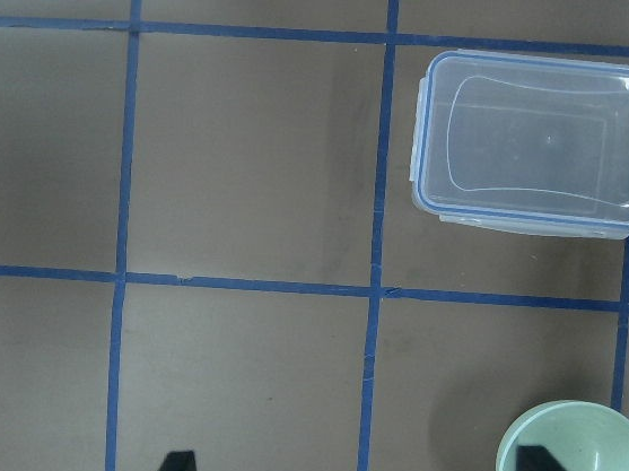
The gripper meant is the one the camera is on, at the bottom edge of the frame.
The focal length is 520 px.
Say whether the green bowl at [594, 441] is less than 200 millimetres from the pincer tips. Format: JSON
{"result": false}

